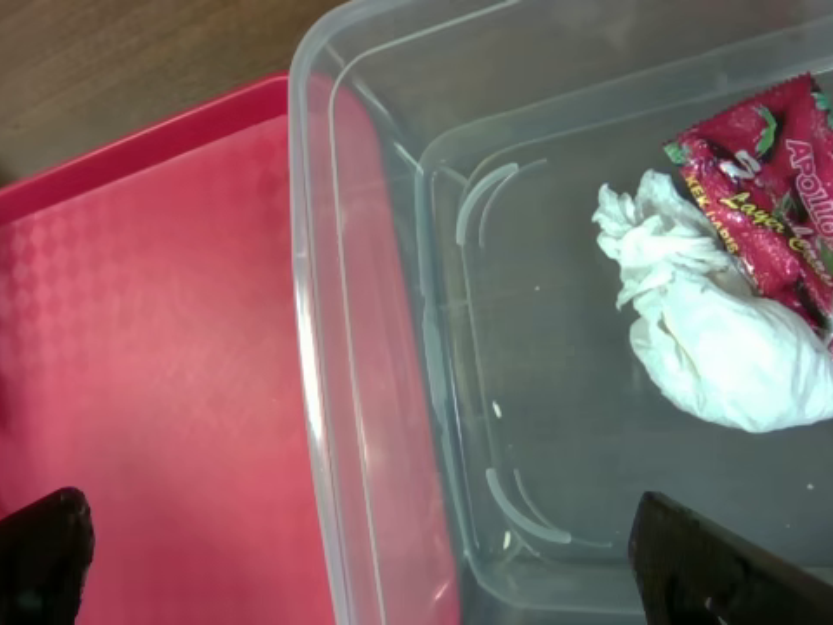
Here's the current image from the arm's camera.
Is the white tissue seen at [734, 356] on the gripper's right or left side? right
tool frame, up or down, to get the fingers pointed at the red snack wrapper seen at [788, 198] up
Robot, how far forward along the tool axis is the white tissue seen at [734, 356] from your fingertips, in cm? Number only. 6.7
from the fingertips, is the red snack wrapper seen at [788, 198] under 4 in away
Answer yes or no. No.
